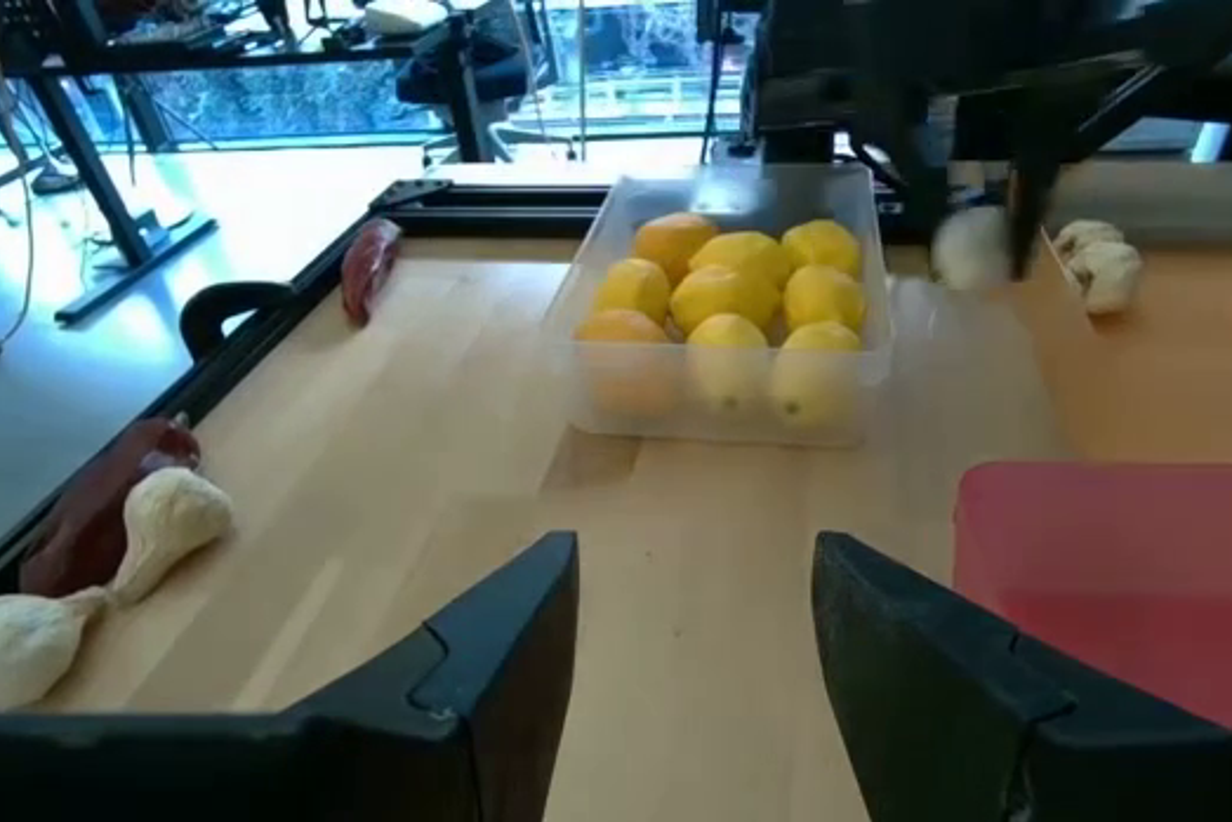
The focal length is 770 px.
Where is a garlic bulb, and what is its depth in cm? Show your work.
Position in the image: (180, 516)
Endpoints: (129, 496), (180, 558)
Size in the image = sqrt((180 - 129)^2 + (558 - 496)^2) = 80 px
Actual size: about 3.8 cm
Depth = focal length * actual size / size in the image = 770 * 3.8 / 80 = 36.6 cm
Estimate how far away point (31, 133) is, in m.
3.26
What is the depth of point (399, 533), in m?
0.40
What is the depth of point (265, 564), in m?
0.39
